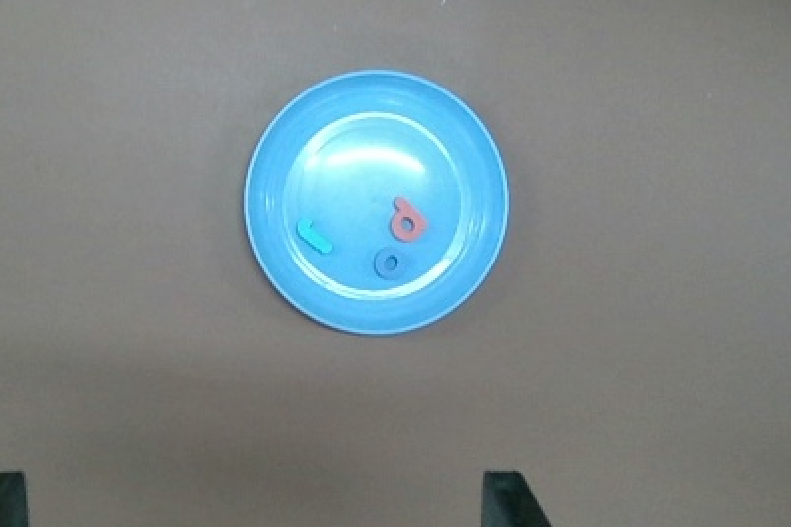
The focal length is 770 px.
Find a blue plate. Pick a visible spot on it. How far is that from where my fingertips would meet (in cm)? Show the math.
Where the fingertips would meet: at (257, 487), depth ≈ 16.4 cm
Blue plate: at (348, 138), depth ≈ 59.3 cm
Ahead = object depth - fingertip depth = 59.3 - 16.4 = 42.9 cm
Right of the fingertips ≈ 4.3 cm
Down from the fingertips ≈ -10.6 cm
Total distance = √(ahead² + right² + down²) = √(42.9² + 4.3² + (-10.6)²) = 44.4 cm
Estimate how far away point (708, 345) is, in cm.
61.6
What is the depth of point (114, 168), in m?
0.59
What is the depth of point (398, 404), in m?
0.60
